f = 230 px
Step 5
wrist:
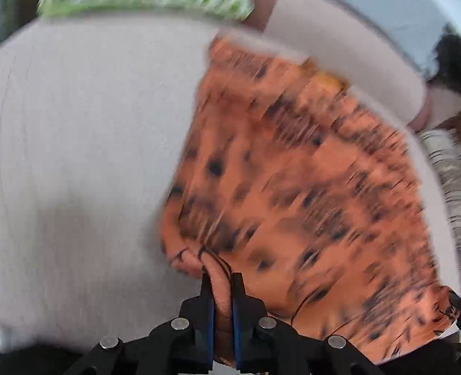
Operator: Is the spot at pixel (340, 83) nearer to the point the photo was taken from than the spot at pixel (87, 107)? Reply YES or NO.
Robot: NO
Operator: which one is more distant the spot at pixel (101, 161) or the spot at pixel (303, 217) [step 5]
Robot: the spot at pixel (303, 217)
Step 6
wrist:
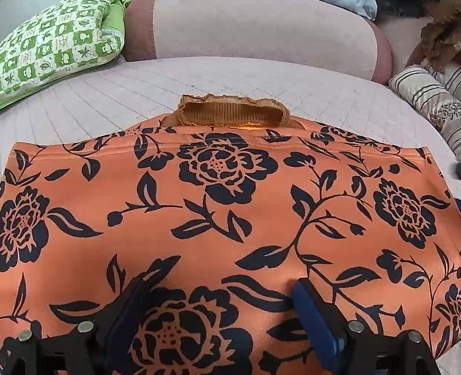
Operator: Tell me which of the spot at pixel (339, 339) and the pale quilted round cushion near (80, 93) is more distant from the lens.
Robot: the pale quilted round cushion near (80, 93)
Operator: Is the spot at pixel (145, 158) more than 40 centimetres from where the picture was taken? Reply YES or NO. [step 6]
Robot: NO
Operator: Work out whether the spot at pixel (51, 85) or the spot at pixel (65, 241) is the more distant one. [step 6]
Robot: the spot at pixel (51, 85)
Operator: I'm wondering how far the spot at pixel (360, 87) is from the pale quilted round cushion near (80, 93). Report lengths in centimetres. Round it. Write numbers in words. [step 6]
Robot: sixty-three centimetres
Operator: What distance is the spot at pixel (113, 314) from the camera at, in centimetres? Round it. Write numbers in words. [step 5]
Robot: twelve centimetres
